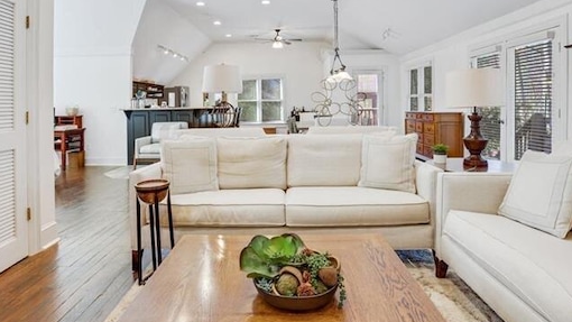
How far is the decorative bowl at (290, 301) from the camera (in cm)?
124.9
